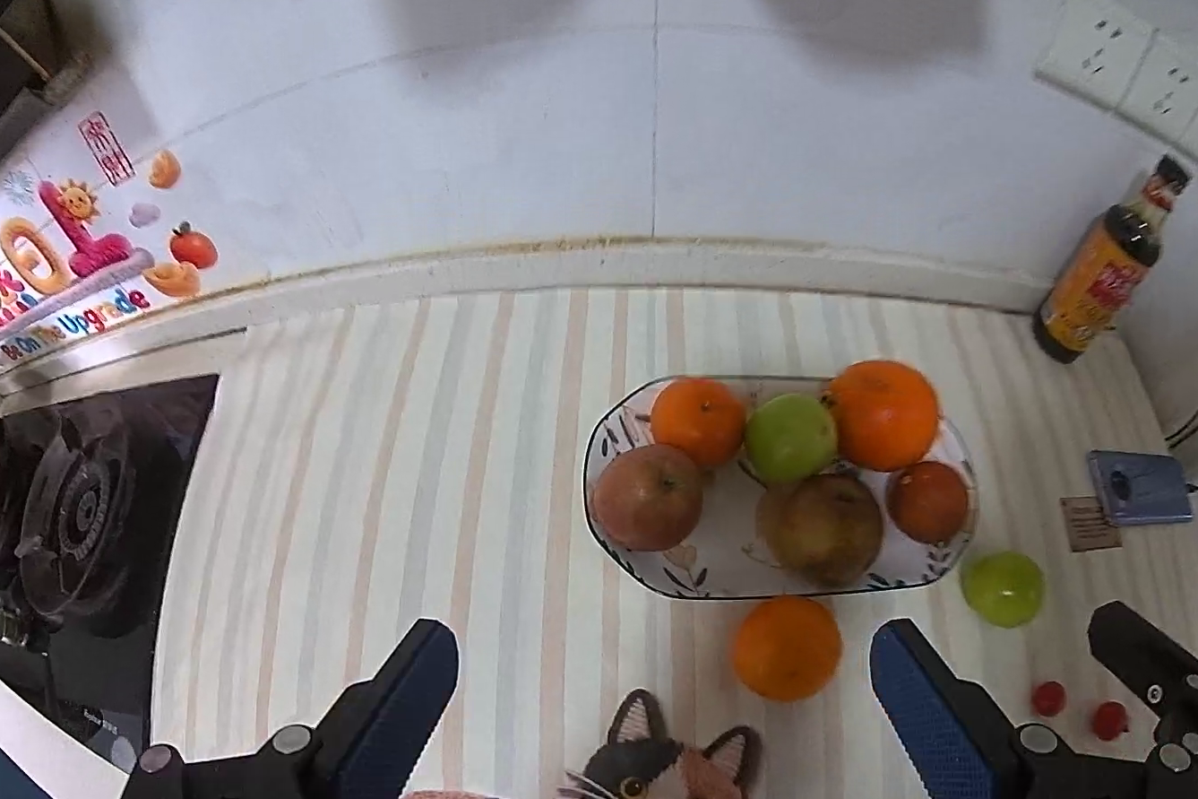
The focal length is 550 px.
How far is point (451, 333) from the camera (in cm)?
43.9
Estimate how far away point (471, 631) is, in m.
0.337
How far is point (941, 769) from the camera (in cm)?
7.6
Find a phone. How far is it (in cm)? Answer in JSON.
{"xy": [1116, 471], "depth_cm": 38.8}
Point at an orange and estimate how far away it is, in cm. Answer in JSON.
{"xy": [788, 641], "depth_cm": 28.7}
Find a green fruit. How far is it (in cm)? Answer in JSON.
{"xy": [793, 430], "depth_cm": 32.3}
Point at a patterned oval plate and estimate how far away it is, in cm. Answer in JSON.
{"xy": [724, 560], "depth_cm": 35.1}
